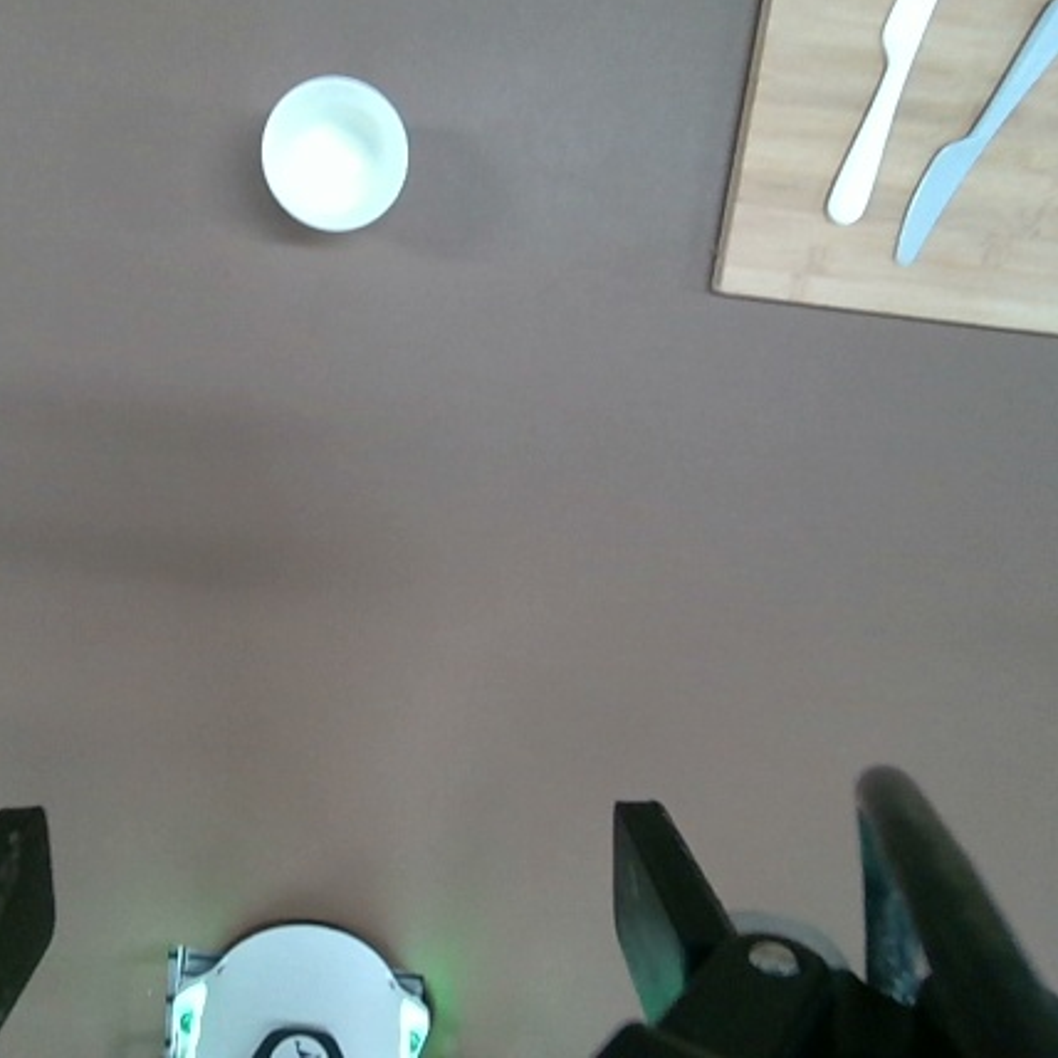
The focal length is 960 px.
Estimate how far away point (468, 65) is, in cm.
56.6
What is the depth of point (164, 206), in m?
0.58
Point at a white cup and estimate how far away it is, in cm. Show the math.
Pixel: (334, 144)
Edge pixels: (334, 75), (334, 231)
Span in the image = 231 - 75 = 156 px
True span ≈ 7.9 cm
Depth = focal length × true span / span in the image = 960 × 7.9 / 156 = 48.6 cm
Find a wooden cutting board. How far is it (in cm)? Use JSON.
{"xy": [1034, 248], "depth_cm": 58.5}
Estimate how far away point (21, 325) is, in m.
0.59
